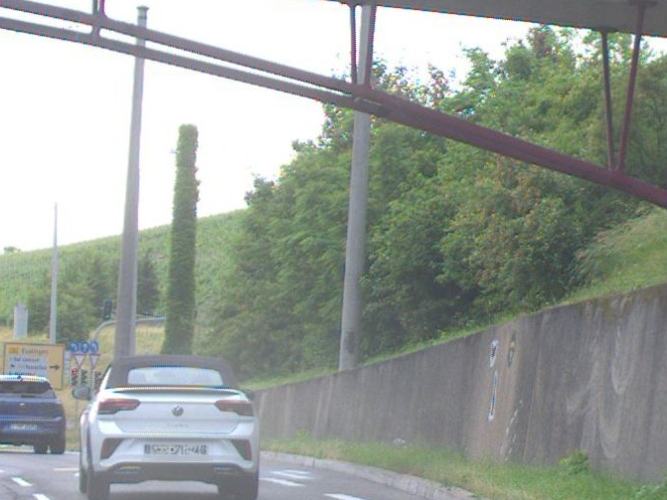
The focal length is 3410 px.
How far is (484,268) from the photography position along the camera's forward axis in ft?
191

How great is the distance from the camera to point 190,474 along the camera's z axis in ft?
112

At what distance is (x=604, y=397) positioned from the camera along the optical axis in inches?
1479

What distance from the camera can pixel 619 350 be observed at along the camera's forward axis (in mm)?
36781

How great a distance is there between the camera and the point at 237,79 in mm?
45083

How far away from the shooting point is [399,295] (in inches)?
2562

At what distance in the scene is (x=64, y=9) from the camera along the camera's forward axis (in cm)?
4323

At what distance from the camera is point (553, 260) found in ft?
173
